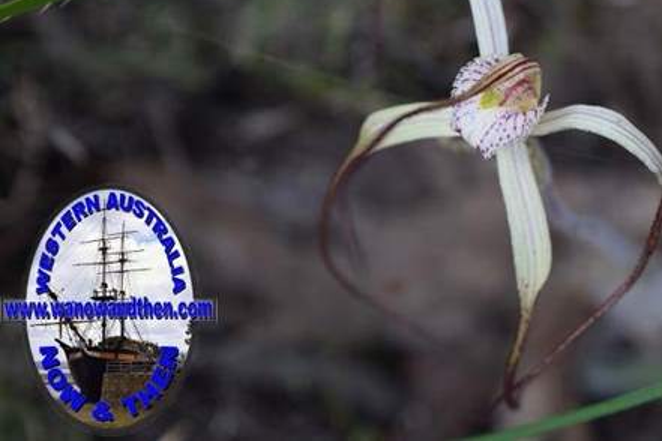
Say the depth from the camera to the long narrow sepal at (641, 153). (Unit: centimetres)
21 centimetres
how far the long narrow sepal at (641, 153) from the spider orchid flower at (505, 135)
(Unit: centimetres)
2 centimetres
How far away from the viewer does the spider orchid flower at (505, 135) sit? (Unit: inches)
8 inches
